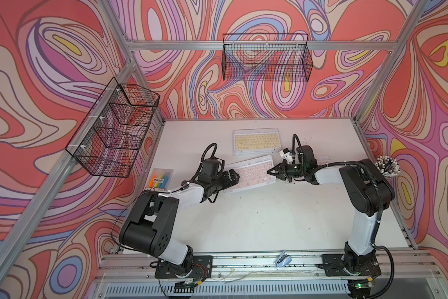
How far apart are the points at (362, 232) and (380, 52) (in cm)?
80.7
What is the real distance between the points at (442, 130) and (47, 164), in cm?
125.1
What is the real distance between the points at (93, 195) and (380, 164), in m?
1.087
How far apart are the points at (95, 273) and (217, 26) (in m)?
1.056
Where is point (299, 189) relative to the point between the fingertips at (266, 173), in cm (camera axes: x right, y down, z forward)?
15.3, 7.6, 1.3
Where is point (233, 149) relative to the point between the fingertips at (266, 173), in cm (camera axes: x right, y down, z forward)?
-16.0, -9.9, 13.0
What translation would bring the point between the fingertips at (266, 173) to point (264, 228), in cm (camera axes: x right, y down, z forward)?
-1.5, 21.4, -9.1
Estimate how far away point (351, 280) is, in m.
0.735
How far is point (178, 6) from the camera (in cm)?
81.2
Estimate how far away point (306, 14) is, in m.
0.848
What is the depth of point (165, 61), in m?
0.979
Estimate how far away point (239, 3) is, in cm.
81.0
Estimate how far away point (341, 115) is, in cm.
126.8
